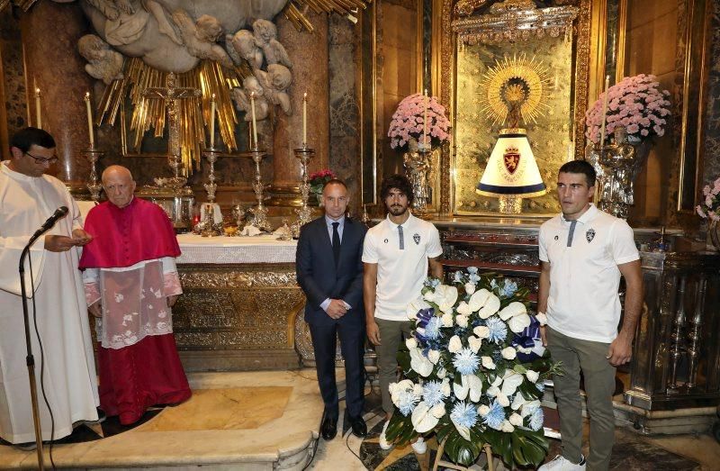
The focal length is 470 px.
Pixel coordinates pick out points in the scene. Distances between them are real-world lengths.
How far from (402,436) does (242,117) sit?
4914 mm

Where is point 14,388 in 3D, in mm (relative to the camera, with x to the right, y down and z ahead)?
(-2400, 1064, 3271)

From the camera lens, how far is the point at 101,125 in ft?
19.6

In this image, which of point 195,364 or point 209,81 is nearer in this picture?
point 195,364

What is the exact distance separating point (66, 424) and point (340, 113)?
451 centimetres

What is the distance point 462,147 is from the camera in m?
7.35

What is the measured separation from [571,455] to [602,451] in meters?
0.25

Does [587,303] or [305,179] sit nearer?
[587,303]

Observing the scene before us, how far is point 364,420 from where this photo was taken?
3809mm

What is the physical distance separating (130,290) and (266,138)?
3.05 metres

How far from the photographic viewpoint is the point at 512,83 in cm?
706

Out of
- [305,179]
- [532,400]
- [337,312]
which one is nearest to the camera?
[532,400]

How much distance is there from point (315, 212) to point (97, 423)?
10.3ft

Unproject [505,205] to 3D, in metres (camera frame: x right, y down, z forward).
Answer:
(2.18, -0.45, 7.06)

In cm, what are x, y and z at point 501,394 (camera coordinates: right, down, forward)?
(63, 70, 208)

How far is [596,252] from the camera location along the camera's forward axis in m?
2.77

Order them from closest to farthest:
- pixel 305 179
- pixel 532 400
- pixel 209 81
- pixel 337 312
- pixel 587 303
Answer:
pixel 532 400 → pixel 587 303 → pixel 337 312 → pixel 305 179 → pixel 209 81

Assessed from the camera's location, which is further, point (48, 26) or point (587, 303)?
point (48, 26)

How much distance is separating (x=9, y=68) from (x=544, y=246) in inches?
234

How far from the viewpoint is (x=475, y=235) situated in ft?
19.3

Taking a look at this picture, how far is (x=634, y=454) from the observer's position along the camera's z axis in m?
3.45

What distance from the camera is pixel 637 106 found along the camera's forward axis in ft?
17.4

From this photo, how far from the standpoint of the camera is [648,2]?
5.87 meters
